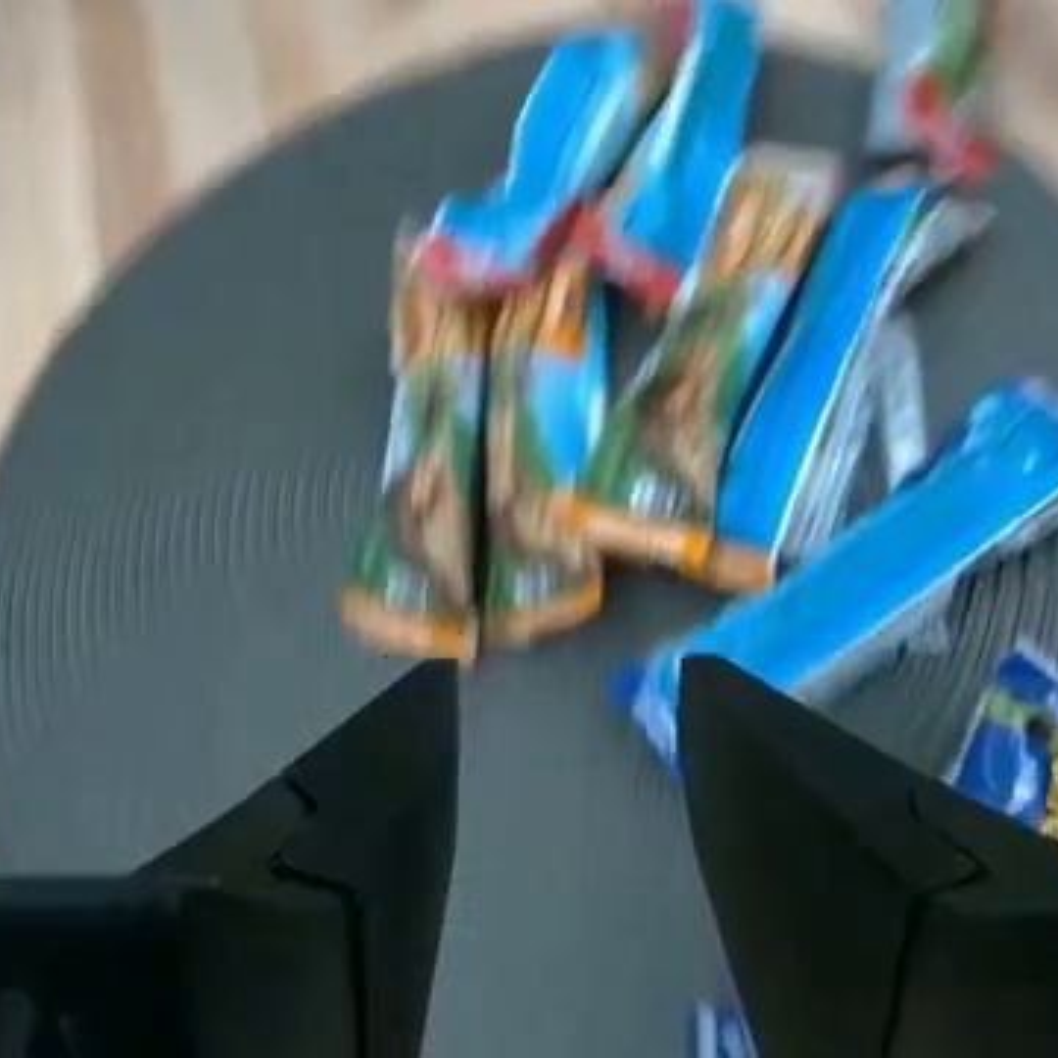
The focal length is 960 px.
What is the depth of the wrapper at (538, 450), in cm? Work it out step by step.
Real size ≈ 2.7 cm
Edges: (488, 450), (585, 451)
Apparent size = √((585 − 488)² + (451 − 450)²) = 97 px
Depth = focal length × real size / apparent size = 960 × 2.7 / 97 = 26.7 cm
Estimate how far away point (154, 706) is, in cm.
28.7
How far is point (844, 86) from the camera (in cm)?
31.4
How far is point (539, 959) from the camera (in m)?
0.228
